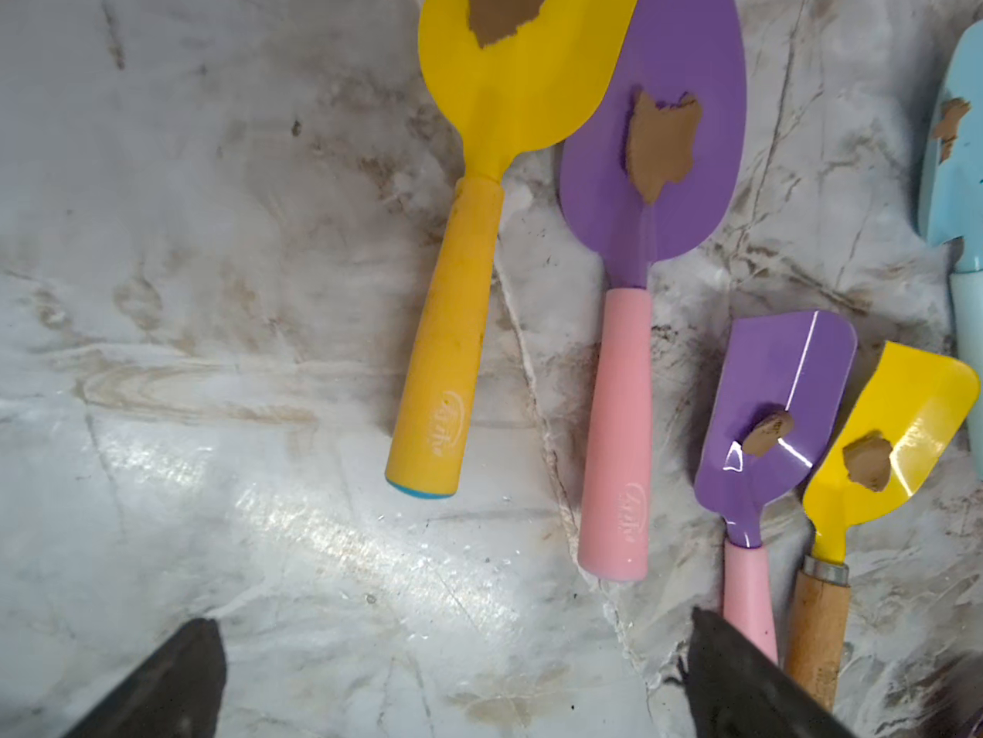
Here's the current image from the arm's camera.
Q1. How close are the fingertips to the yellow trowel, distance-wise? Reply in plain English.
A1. Right now, the yellow trowel is 0.173 meters from the gripper tips.

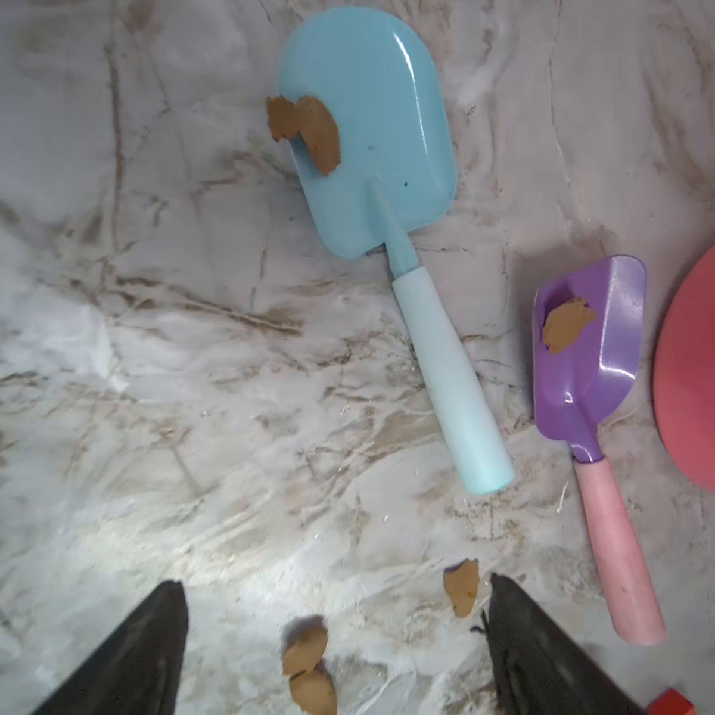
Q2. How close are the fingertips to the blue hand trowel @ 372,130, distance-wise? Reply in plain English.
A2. Right now, the blue hand trowel @ 372,130 is 0.170 meters from the gripper tips.

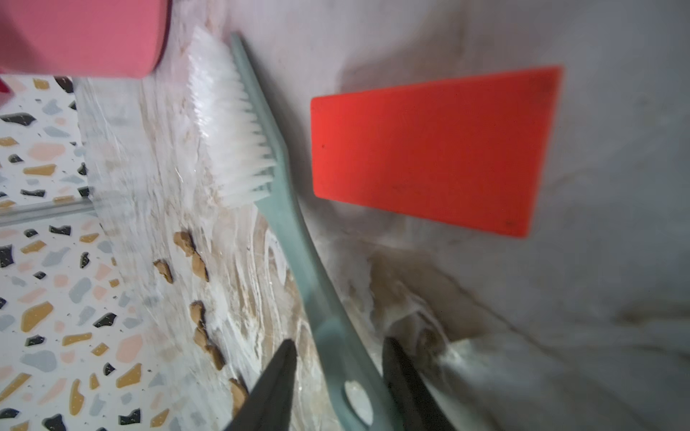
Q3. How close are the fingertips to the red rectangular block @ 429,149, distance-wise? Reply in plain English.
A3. Right now, the red rectangular block @ 429,149 is 0.078 meters from the gripper tips.

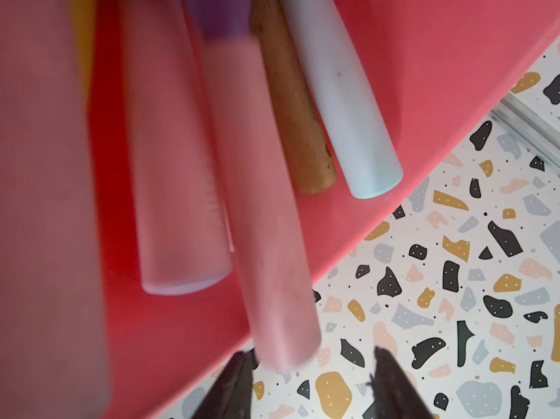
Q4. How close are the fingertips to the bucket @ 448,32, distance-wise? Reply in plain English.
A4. Right now, the bucket @ 448,32 is 0.133 meters from the gripper tips.

